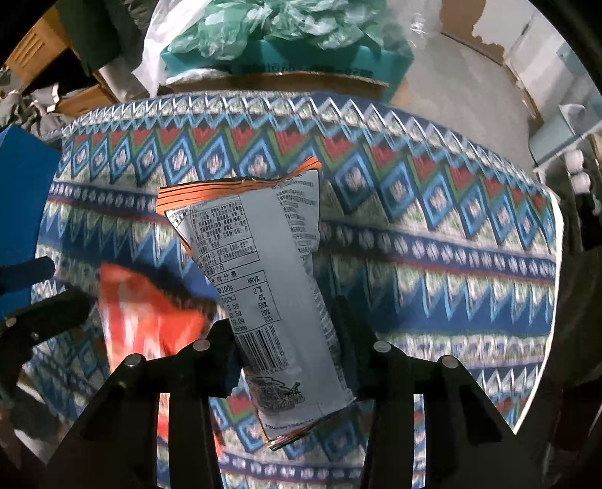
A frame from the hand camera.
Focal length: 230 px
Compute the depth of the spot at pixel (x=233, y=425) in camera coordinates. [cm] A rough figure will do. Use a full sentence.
Relative to the camera, the spot at pixel (x=233, y=425) sits at a depth of 14 cm.
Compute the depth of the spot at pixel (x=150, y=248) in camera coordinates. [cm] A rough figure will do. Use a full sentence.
Relative to the camera, the spot at pixel (x=150, y=248) sits at a depth of 16 cm.
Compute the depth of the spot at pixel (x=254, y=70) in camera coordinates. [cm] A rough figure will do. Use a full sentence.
Relative to the camera, the spot at pixel (x=254, y=70) sits at a depth of 25 cm.
